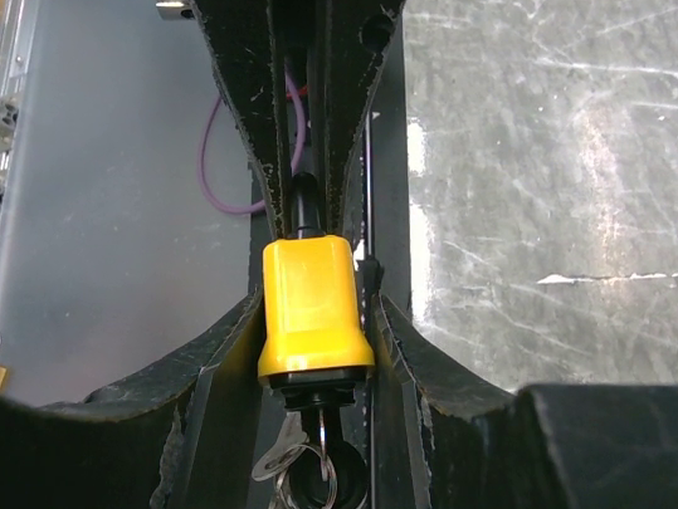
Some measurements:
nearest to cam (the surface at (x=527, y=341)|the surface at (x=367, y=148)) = The surface at (x=527, y=341).
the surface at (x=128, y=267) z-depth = 54.1 centimeters.
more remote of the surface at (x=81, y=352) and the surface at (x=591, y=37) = The surface at (x=81, y=352).
